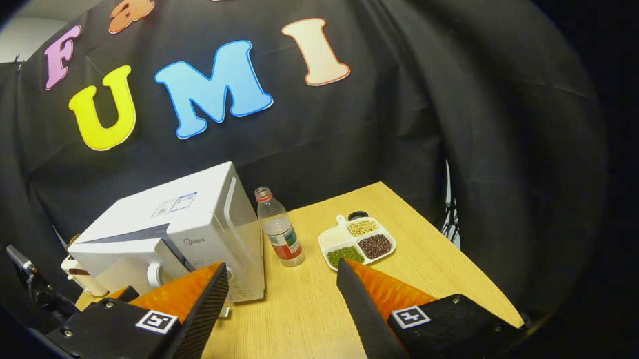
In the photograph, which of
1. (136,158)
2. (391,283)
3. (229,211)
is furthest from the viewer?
(136,158)

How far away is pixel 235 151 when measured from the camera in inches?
26.55

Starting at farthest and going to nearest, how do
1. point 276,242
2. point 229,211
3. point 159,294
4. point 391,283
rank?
point 276,242 > point 229,211 > point 391,283 > point 159,294

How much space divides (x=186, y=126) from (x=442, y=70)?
2.849ft

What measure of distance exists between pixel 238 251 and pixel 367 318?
29.5 cm

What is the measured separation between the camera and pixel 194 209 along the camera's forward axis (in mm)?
300

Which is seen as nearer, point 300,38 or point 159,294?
point 159,294

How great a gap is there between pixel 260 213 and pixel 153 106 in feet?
1.875

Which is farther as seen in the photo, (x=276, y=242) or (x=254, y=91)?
(x=254, y=91)

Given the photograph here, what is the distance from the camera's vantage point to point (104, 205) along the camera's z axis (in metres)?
0.558

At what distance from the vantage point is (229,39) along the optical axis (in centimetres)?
55.0

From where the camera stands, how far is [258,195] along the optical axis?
387mm

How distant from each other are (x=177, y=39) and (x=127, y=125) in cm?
38.8

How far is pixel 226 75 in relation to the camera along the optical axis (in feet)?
1.930

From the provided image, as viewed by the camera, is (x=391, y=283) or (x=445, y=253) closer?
(x=391, y=283)

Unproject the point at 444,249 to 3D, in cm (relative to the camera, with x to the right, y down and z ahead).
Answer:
(26.3, 15.9, 38.1)

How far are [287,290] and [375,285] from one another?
357 mm

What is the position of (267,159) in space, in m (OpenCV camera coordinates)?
(-0.170, -0.075, 0.711)

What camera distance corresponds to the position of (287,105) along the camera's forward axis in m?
0.673

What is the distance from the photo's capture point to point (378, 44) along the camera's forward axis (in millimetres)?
651

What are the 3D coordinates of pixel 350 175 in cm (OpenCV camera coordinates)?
(11.4, -1.6, 79.6)

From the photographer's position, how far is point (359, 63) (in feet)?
2.199

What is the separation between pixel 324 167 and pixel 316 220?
233 mm
